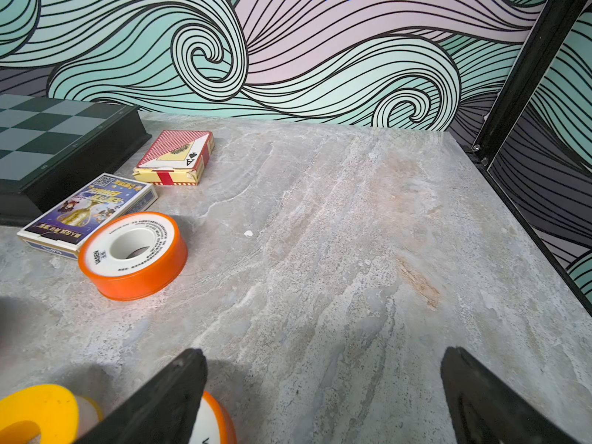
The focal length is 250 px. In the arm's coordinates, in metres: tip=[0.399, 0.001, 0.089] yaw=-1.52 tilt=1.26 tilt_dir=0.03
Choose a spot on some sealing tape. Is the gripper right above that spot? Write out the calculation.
Sealing tape: at (43, 410)
Spot straight below the gripper: (310, 412)
Gap right in the picture ≈ -0.141 m
Gap up in the picture ≈ -0.005 m
Picture right, in the arm's axes = (cos(yaw), sin(yaw)) = (cos(-1.52), sin(-1.52)) = (0.051, -0.999)
Picture up, in the arm's axes = (-sin(yaw), cos(yaw)) = (0.999, 0.051)
Move = gap right * picture right + gap up * picture up = -0.141 * (0.051, -0.999) + (-0.005) * (0.999, 0.051) = (-0.012, 0.141) m
Goal = tip + move = (0.399, 0.001) + (-0.012, 0.141) = (0.387, 0.142) m
Distance to move = sqrt((-0.012)^2 + 0.141^2) = 0.142 m
Lined up (within 0.02 m)? 0.142 >= 0.02, so no
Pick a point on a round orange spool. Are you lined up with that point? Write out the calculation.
Round orange spool: at (149, 238)
Spot straight below the gripper: (310, 412)
Gap right in the picture ≈ -0.145 m
Gap up in the picture ≈ 0.111 m
Picture right, in the arm's axes = (cos(yaw), sin(yaw)) = (cos(-1.52), sin(-1.52)) = (0.051, -0.999)
Picture up, in the arm's axes = (-sin(yaw), cos(yaw)) = (0.999, 0.051)
Move = gap right * picture right + gap up * picture up = -0.145 * (0.051, -0.999) + 0.111 * (0.999, 0.051) = (0.103, 0.151) m
Goal = tip + move = (0.399, 0.001) + (0.103, 0.151) = (0.502, 0.152) m
Distance to move = sqrt(0.103^2 + 0.151^2) = 0.183 m
Lined up (within 0.02 m)? 0.183 >= 0.02, so no
